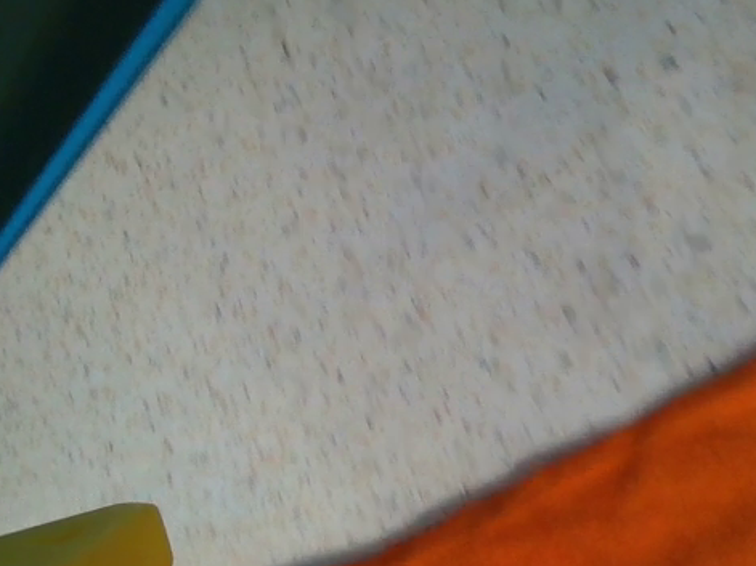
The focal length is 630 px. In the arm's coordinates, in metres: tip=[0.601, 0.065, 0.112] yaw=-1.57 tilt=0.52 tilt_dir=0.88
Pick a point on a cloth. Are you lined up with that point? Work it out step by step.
Cloth: pixel (631, 560)
Spot straight below the gripper: (610, 380)
Gap right in the picture ≈ 0.008 m
Gap up in the picture ≈ -0.054 m
Picture right, in the arm's axes = (cos(yaw), sin(yaw)) = (cos(-1.57), sin(-1.57)) = (0.001, -1.000)
Picture up, in the arm's axes = (-sin(yaw), cos(yaw)) = (1.000, 0.001)
Move = gap right × picture right + gap up × picture up = 0.008 × (0.001, -1.000) + (-0.054) × (1.000, 0.001) = (-0.054, -0.008) m
New position = tip + move = (0.601, 0.065) + (-0.054, -0.008) = (0.547, 0.057) m
Length of the move = √((-0.054)² + (-0.008)²) = 0.055 m
Lined up (within 0.02 m)? 0.055 ≥ 0.02, so no
